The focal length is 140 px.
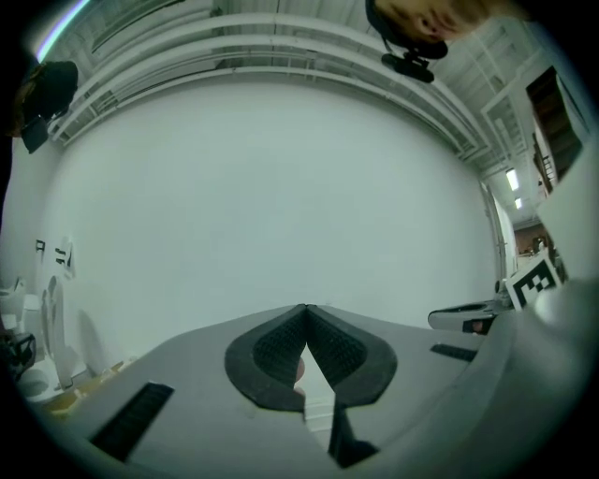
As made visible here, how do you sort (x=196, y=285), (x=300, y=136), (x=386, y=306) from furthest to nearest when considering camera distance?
(x=300, y=136), (x=386, y=306), (x=196, y=285)

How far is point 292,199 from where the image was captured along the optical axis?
0.520m

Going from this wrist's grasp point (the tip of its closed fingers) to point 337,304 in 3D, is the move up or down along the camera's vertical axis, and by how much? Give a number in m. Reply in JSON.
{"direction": "down", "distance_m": 0.182}

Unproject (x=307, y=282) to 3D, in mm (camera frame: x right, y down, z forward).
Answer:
(25, 150, 467)

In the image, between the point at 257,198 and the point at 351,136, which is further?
the point at 351,136

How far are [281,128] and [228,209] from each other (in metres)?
0.480

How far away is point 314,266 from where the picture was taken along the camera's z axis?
0.481 m

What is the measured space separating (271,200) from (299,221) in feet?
0.425

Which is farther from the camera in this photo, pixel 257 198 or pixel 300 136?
pixel 300 136

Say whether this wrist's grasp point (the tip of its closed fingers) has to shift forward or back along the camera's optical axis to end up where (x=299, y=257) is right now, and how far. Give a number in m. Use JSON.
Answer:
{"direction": "forward", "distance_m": 0.370}

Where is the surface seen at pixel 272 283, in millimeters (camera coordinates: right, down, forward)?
(-90, 149, 451)

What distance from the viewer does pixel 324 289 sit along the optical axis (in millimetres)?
469

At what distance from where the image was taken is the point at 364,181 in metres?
0.590

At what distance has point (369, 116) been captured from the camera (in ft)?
2.416

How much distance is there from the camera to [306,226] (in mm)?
505

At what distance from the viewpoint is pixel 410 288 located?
519 millimetres

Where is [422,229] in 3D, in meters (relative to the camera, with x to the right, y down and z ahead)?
(0.629, -0.043, 0.593)

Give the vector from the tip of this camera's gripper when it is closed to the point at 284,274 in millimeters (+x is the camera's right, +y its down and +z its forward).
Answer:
(-58, 69, 352)

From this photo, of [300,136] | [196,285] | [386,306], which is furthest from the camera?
[300,136]

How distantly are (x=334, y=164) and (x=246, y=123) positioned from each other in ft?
1.604

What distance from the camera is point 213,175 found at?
495 millimetres

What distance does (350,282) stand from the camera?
48.7cm

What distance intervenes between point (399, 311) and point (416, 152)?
1.020 metres

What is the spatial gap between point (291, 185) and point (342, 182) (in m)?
0.218

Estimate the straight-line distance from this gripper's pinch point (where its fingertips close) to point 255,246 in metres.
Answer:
0.391

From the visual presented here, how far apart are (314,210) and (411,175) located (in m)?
0.672

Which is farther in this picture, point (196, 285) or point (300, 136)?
point (300, 136)
